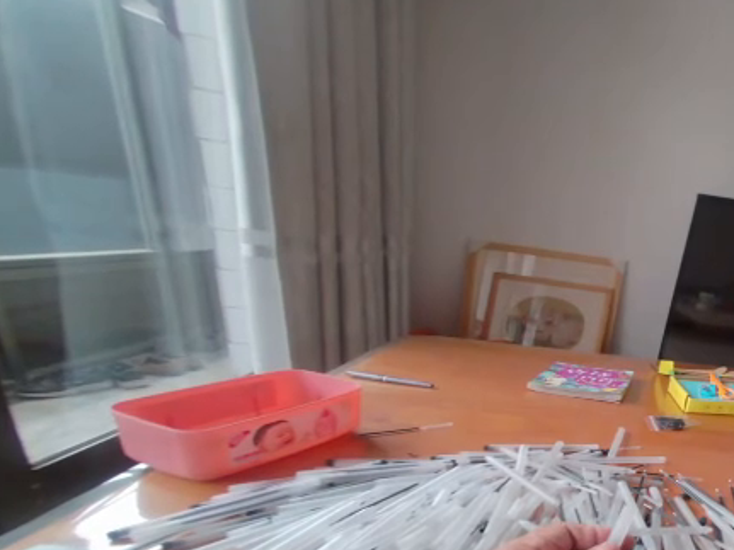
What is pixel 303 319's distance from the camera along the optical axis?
1.35 metres

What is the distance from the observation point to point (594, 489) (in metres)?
0.48

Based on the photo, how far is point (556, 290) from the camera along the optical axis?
181.7 centimetres

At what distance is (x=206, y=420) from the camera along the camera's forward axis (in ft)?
2.54

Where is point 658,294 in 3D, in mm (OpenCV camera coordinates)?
(778, 20, 1489)

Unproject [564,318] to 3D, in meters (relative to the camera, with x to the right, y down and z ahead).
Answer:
(0.588, 0.150, 1.803)

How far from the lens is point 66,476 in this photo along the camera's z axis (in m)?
1.18

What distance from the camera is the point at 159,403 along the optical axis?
74.5 cm

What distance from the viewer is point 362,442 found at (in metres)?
0.72

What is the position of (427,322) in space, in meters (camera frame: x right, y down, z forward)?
(0.162, 0.186, 1.931)

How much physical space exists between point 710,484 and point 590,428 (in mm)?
219

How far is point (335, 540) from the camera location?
1.473 ft

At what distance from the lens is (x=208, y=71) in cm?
174.7
